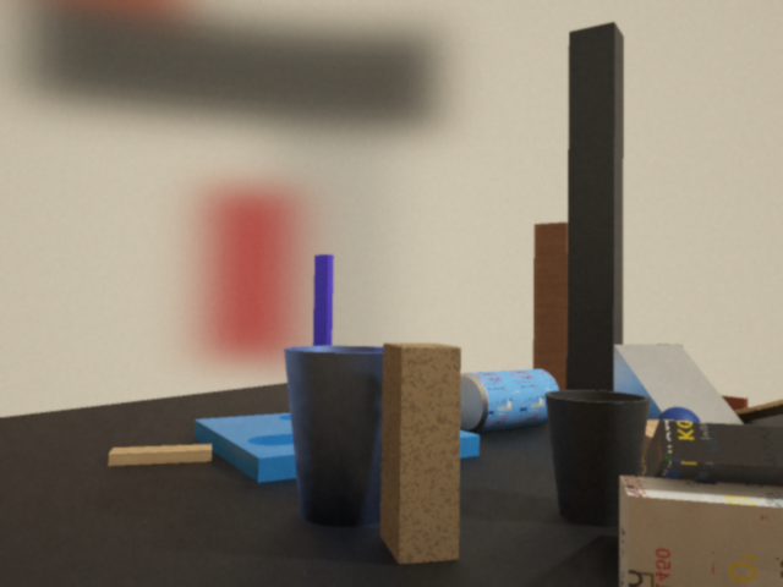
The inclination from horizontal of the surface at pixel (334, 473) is 83 deg.
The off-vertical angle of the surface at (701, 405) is 44 deg.
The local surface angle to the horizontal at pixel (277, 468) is 90 deg.
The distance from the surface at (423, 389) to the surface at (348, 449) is 0.079 metres.
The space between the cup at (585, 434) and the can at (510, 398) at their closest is 0.239 metres.
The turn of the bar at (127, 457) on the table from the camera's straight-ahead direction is 74 deg.
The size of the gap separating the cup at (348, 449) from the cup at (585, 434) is 0.092 metres.
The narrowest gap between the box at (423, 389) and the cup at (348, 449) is 0.009 metres.
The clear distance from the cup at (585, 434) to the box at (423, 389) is 0.082 metres.
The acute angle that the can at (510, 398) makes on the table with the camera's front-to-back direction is 55 deg.
